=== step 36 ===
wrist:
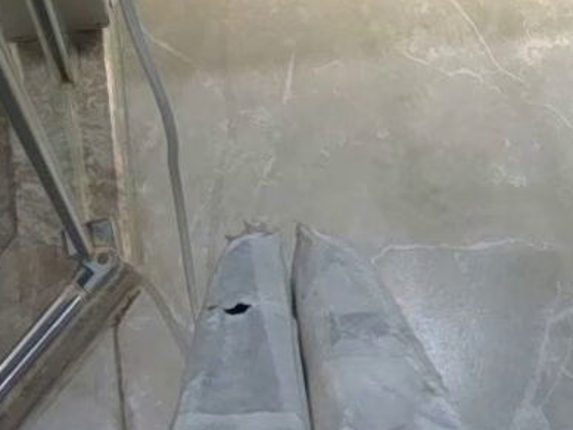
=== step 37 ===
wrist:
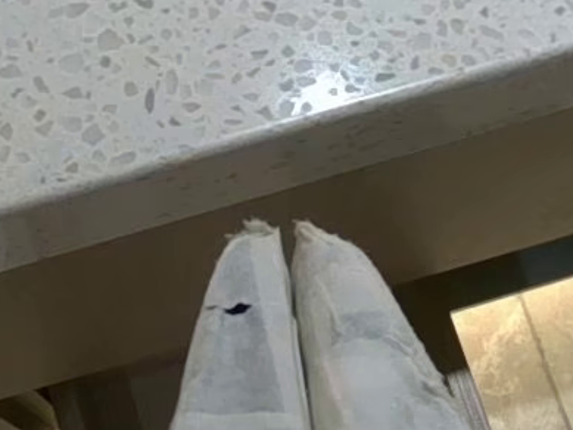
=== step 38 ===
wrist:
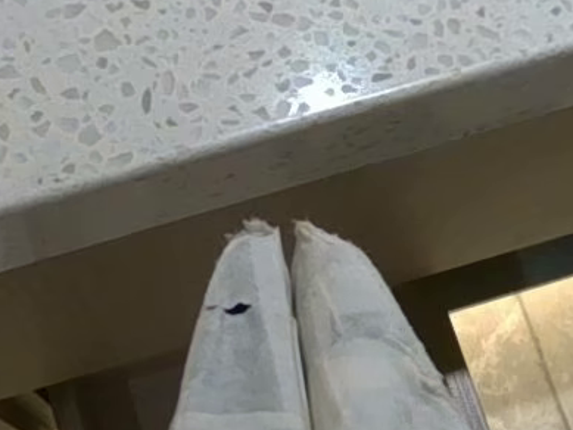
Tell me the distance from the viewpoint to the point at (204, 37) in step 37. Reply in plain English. From where the picture was taken, the point at (204, 37) in step 37 is about 8.8 inches away.
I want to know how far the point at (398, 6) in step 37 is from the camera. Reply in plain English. The range from the camera to the point at (398, 6) in step 37 is 9.0 inches.
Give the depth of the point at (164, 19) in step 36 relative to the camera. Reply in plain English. In camera coordinates, the point at (164, 19) in step 36 has a depth of 28.9 inches.
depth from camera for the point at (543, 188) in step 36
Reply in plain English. Looking through the camera, the point at (543, 188) in step 36 is about 27.9 inches away.
